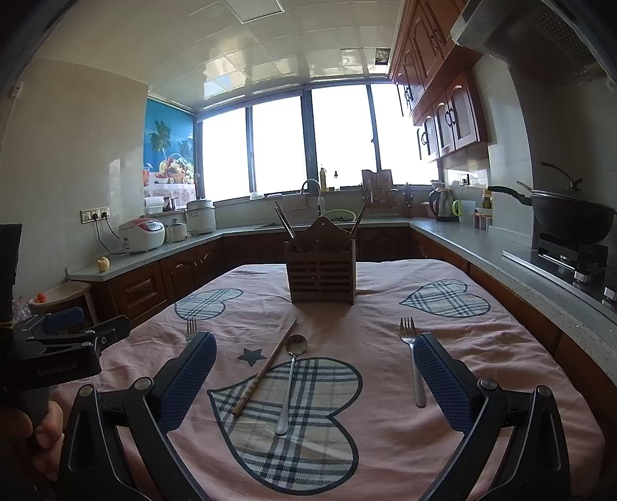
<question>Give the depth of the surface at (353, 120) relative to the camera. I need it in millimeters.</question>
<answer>The surface at (353, 120) appears at a camera distance of 2082 millimeters.</answer>
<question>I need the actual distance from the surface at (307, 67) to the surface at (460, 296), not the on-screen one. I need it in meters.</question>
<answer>The real-world distance between the surface at (307, 67) and the surface at (460, 296) is approximately 2.318 meters.</answer>
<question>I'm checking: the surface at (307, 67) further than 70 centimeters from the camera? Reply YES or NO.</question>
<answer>YES.</answer>
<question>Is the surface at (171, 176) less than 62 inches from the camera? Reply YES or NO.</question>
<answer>NO.</answer>
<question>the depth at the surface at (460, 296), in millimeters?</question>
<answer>The surface at (460, 296) sits 447 millimeters from the camera.</answer>
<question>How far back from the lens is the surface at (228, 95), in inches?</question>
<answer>The range from the camera to the surface at (228, 95) is 81.3 inches.</answer>
